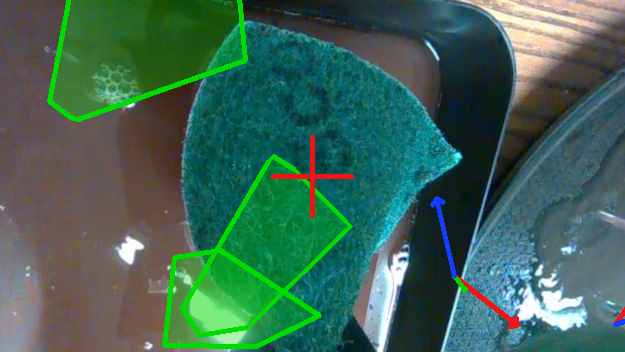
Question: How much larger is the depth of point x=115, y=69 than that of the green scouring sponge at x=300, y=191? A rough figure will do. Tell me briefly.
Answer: Around 53 mm, I think.

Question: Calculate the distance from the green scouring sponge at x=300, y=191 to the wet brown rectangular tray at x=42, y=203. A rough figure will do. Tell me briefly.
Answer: That's roughly 105 mm.

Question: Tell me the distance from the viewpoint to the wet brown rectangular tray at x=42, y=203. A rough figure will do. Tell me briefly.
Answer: That's 124 mm.

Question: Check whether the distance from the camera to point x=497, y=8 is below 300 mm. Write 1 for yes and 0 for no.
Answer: 1

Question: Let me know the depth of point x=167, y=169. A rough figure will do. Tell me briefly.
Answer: 133 mm.

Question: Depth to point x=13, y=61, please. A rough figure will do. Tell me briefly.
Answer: Roughly 110 mm.

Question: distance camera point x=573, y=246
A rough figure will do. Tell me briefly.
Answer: 213 mm or so.

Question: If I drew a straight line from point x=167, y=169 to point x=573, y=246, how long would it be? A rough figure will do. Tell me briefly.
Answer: roughly 216 mm

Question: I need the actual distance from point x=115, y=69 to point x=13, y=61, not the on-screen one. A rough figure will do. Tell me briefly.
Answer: About 28 mm, straight-line.

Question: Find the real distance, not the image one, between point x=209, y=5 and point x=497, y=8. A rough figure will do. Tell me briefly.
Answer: About 119 mm.

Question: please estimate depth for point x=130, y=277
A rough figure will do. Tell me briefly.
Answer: Somewhere near 140 mm.

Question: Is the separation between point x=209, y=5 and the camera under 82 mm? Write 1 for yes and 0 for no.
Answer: 0

